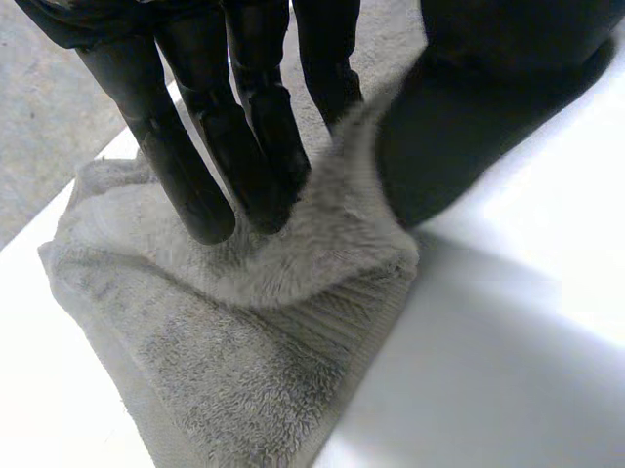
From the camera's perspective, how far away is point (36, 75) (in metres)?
0.570

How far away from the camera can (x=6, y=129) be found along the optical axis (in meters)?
0.567

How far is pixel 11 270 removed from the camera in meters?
0.521

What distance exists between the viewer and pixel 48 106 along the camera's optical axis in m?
0.588

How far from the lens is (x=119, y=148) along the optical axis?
0.605 meters

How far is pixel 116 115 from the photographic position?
64.6cm

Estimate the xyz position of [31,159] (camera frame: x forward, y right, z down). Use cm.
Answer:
(59.4, -44.1, -12.2)

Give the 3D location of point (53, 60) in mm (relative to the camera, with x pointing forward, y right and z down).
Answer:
(577, -395, -269)

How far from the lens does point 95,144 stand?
638 mm

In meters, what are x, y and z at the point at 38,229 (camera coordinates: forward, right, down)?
(0.569, -0.412, -0.012)

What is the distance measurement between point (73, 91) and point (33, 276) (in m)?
0.313

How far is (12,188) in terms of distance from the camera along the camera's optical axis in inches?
23.23

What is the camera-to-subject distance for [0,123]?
0.562 m
